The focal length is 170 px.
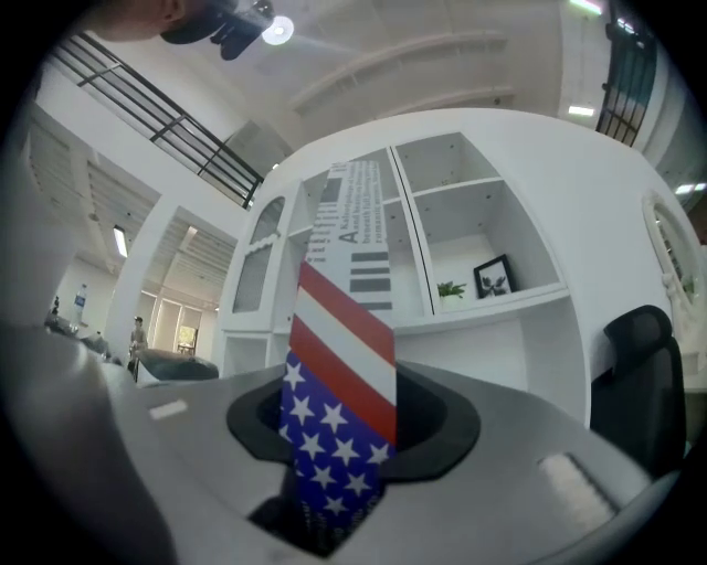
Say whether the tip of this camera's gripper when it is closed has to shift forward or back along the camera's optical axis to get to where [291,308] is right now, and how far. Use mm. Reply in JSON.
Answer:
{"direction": "forward", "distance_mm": 401}

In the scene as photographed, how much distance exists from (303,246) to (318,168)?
120.3 cm

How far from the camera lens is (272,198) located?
0.719 m

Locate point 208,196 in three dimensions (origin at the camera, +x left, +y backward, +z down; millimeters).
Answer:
(1640, -1387, -923)

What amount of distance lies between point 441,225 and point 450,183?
1.091 ft

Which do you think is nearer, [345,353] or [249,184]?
[345,353]

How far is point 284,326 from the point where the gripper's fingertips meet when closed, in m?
0.421

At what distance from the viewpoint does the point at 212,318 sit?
4.463m

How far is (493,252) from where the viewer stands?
47.8cm

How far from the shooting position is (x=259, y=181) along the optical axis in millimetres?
2239

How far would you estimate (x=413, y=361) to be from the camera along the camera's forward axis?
0.473 meters

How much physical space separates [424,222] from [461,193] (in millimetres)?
138

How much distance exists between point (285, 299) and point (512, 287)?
0.655 m

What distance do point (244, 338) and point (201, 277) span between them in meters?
3.847

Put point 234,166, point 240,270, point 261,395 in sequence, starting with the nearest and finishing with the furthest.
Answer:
point 261,395 < point 240,270 < point 234,166

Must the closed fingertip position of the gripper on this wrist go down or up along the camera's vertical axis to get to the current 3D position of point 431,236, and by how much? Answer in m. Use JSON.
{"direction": "up", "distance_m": 0.204}

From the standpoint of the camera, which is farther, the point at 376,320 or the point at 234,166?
the point at 234,166

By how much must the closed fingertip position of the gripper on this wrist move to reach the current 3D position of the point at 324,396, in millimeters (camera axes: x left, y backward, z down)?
(8, 38, 2)

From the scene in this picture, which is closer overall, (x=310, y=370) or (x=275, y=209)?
(x=310, y=370)

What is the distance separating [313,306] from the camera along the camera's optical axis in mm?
87

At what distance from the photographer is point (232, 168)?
185.6 centimetres

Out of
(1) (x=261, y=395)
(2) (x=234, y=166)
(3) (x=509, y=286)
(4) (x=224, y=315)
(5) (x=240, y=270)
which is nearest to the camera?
(1) (x=261, y=395)

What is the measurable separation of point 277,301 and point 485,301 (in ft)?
1.649

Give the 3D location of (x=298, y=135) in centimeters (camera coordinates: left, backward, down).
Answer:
(116.0, -268.5, -295.6)

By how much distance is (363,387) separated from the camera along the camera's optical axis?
2.73 inches

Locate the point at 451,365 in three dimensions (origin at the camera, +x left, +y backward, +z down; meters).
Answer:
(-0.282, -0.423, 0.254)

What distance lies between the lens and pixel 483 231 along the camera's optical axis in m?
0.504
